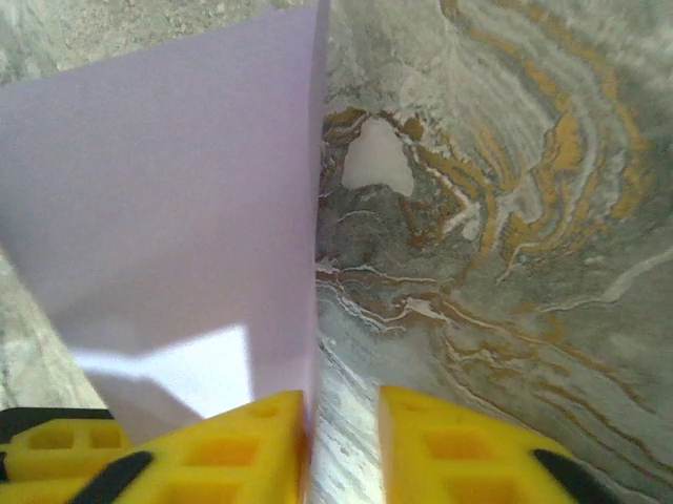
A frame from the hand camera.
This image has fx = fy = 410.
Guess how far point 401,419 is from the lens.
7.5 cm

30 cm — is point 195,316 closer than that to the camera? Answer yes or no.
Yes

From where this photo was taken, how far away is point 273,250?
12.2 cm

